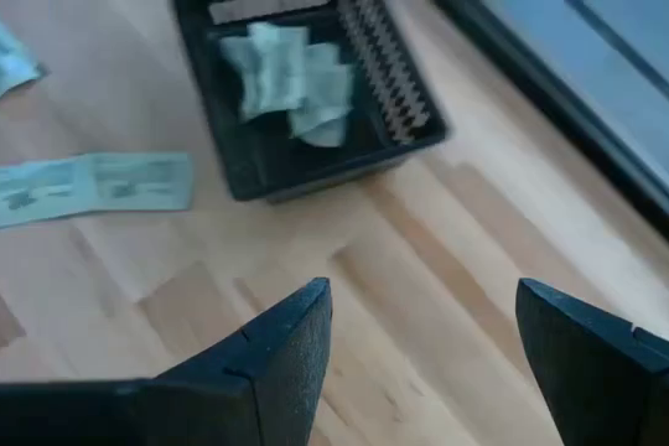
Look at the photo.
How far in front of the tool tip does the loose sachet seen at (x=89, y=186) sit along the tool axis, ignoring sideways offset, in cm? 11.7
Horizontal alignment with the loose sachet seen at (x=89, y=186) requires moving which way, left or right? left
